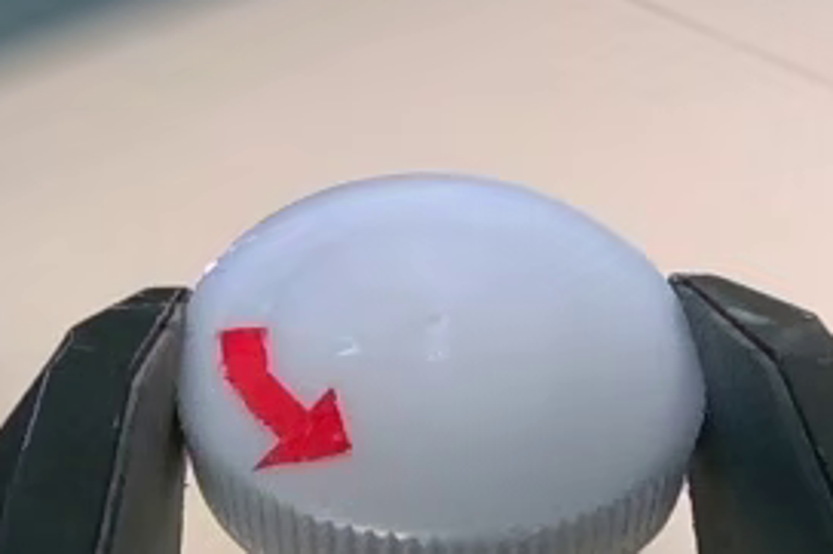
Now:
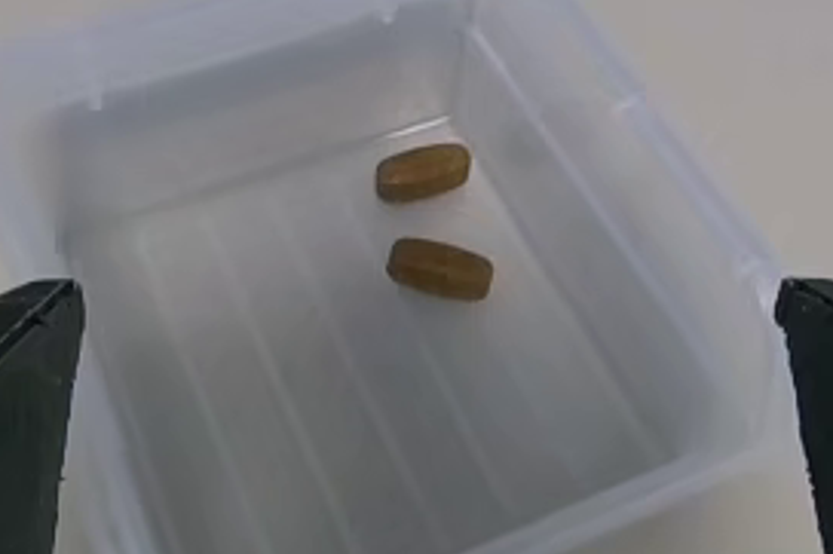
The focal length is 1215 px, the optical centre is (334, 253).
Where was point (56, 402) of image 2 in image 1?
on the gripper
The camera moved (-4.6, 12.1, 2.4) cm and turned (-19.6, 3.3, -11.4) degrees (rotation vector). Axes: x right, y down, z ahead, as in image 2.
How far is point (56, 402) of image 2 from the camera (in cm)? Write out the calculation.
Same point in image 1: it moves with the camera, so can't triangulate
Depth: about 11.9 cm
